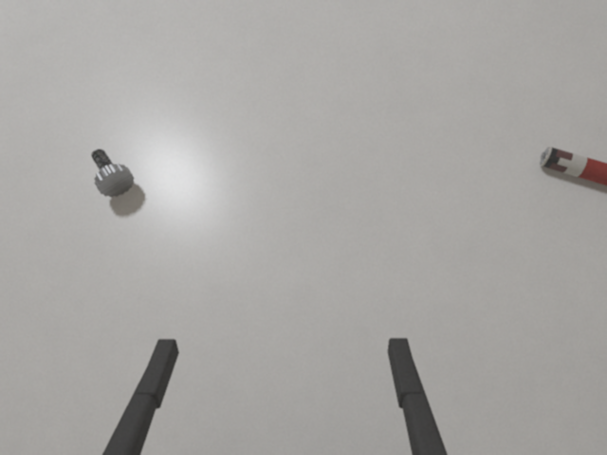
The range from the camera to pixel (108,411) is 18.2 cm.
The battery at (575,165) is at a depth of 20.9 cm.
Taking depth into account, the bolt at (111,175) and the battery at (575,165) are 23.6 cm apart.
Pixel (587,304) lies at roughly 18.7 cm from the camera.
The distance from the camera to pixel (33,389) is 18.9 cm.
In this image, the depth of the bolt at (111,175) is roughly 21.7 cm.
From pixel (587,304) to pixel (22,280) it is 27.2 cm.
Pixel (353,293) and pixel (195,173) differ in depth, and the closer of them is pixel (353,293).
